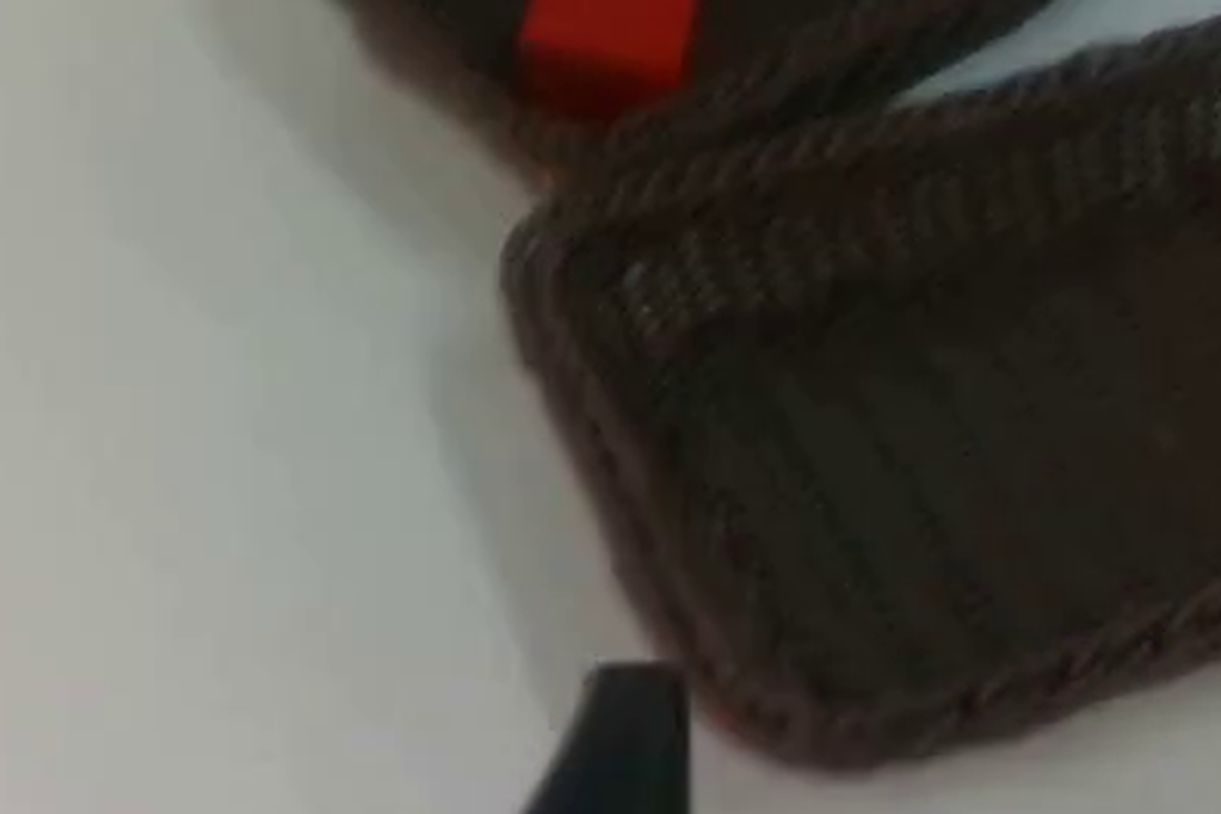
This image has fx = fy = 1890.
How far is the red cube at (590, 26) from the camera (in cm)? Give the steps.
Physical size ≈ 5.1 cm
Opposite edges: (524, 16), (689, 43)
Size in pixels = sqrt((689 - 524)^2 + (43 - 16)^2) = 167 px
Distance = focal length * physical size / size in pixels = 1890 * 5.1 / 167 = 57.7 cm
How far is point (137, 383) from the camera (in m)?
0.562
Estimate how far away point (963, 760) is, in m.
0.477
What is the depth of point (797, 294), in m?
0.557
